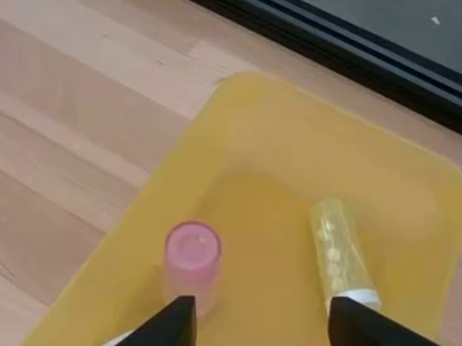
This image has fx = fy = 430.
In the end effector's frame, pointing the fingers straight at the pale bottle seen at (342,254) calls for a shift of 2.0 inches to the right and 1.3 inches down.
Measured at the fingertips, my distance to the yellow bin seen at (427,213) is 7.3 inches.
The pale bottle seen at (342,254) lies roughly 5.2 inches from the fingertips.
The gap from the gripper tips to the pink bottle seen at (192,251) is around 2.6 inches.
